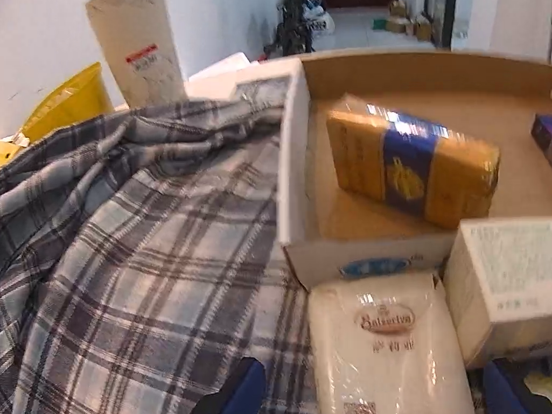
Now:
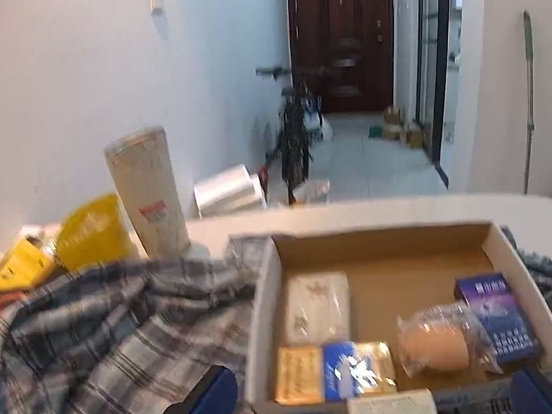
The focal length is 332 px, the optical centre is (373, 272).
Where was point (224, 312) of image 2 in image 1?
[231, 155]
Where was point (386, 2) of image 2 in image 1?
out of view
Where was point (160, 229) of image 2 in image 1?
[150, 78]
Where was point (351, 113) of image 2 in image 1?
[353, 7]
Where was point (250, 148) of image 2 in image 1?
[247, 43]
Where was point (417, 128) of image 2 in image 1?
[426, 21]
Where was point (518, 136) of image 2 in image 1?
[540, 31]
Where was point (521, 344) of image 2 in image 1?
out of view
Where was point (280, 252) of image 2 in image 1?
[309, 78]
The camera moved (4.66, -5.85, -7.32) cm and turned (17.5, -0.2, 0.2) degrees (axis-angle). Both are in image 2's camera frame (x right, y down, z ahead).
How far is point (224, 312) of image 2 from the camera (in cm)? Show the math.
In image 1: (231, 155)
Lens distortion: too large to triangulate
Depth ≈ 31.1 cm
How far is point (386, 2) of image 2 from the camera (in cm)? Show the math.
In image 1: out of view, so can't triangulate
Depth ≈ 285.7 cm
